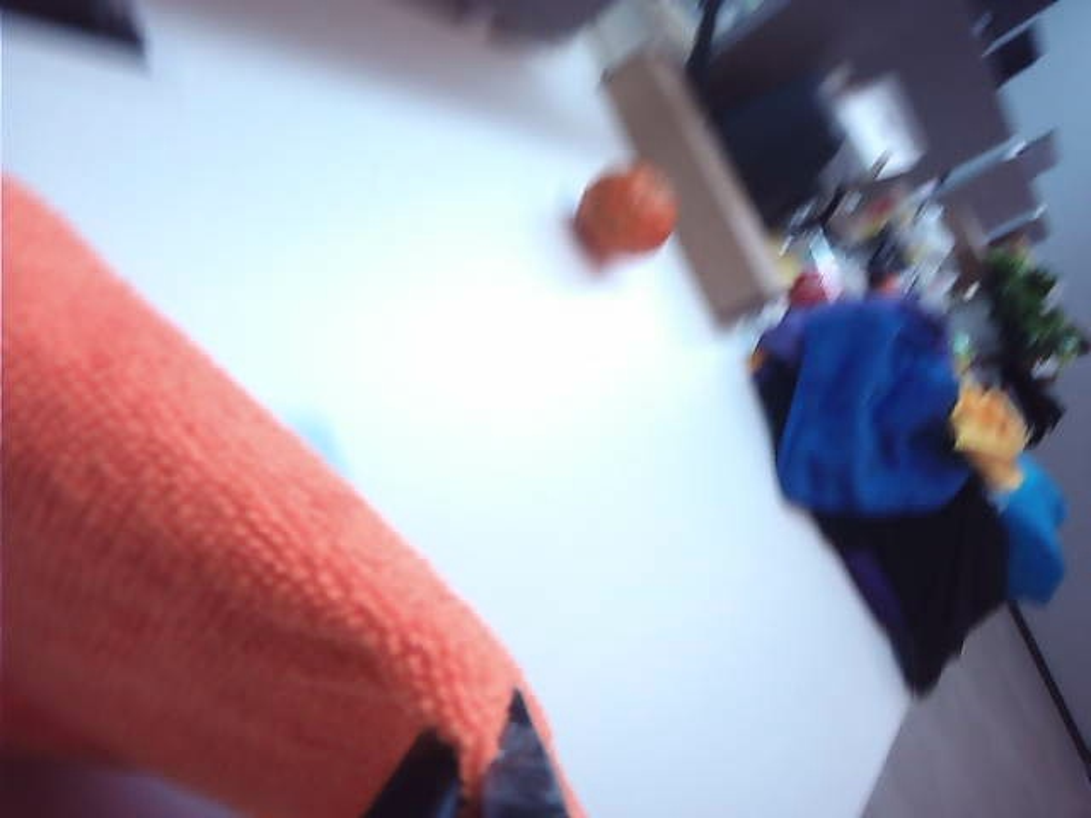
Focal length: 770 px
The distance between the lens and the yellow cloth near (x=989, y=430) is 831 millimeters.
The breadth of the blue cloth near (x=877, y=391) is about 160 millimeters.
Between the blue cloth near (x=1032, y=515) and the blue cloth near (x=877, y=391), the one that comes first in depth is the blue cloth near (x=877, y=391).
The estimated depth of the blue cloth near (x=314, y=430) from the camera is 322 millimeters.
